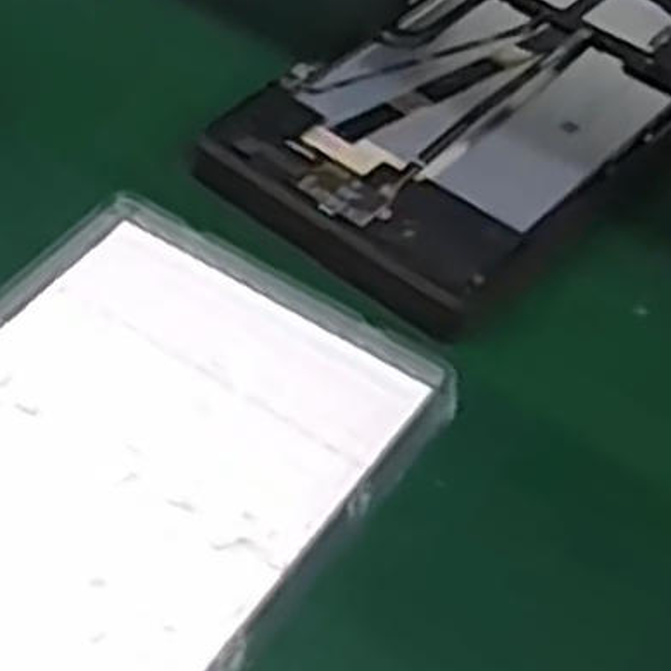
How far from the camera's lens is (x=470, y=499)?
1.546ft

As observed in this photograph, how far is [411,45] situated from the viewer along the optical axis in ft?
2.026

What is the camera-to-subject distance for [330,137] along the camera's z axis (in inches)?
22.50

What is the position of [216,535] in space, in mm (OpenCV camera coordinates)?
(-41, 68, 436)

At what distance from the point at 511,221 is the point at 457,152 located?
0.200 ft

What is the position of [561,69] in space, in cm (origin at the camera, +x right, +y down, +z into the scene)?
(10.9, -12.9, 61.6)

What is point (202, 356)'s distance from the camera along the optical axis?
0.488 metres

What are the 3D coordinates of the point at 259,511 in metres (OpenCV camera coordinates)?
(-0.026, 0.061, 0.443)

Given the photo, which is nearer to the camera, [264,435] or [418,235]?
[264,435]

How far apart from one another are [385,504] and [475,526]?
35 millimetres

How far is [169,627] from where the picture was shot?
413 mm

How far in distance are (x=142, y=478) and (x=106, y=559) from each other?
3.3cm

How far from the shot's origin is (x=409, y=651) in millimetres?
422

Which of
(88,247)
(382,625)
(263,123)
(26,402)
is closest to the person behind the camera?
(382,625)

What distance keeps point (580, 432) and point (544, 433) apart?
1.8 centimetres

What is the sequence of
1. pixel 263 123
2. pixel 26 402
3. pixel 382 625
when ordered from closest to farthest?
pixel 382 625, pixel 26 402, pixel 263 123

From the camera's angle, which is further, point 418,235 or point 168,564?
point 418,235

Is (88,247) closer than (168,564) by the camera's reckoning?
No

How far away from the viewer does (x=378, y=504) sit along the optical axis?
0.454 metres

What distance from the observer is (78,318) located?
1.628 feet

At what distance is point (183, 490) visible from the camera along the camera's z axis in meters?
0.447

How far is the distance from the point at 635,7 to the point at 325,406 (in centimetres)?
30.7

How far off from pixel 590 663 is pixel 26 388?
0.223m
